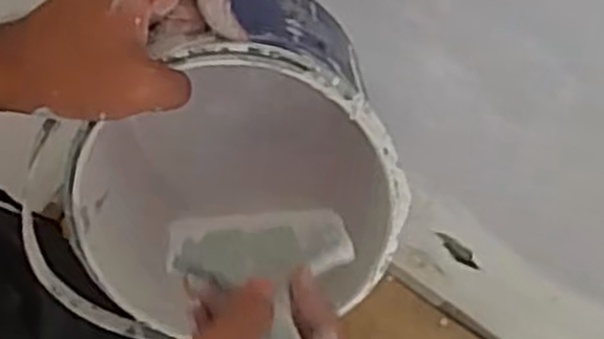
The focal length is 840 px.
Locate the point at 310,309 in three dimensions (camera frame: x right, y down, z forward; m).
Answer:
(0.004, 0.068, 0.404)

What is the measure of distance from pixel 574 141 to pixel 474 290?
24.57 inches

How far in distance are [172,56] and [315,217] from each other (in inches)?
4.87

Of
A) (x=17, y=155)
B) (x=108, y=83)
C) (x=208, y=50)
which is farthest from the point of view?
(x=17, y=155)

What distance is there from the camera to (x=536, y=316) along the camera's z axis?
118.1cm

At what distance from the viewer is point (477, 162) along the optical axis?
2.837 ft

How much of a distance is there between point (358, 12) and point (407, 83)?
9.7 cm

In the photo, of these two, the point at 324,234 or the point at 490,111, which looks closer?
the point at 324,234

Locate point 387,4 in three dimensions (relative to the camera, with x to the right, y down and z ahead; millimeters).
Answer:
(71, -138, 706)

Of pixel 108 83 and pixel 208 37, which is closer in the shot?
pixel 108 83

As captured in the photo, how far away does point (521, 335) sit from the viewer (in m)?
1.31

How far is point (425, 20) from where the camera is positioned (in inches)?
26.93

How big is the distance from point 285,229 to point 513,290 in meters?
0.74

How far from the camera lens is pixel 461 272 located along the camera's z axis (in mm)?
1239

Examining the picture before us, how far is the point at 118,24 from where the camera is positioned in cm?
39.7

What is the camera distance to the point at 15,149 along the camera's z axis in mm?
1113

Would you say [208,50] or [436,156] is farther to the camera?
[436,156]

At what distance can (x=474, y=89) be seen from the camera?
2.400ft

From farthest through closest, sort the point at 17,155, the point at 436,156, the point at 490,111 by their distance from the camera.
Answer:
the point at 17,155, the point at 436,156, the point at 490,111

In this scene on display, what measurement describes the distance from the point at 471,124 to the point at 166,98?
17.31 inches

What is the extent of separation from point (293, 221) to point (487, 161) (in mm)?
417

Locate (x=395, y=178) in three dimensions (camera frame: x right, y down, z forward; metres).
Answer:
(0.051, 0.005, 0.458)

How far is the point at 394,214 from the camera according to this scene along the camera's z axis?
465 mm
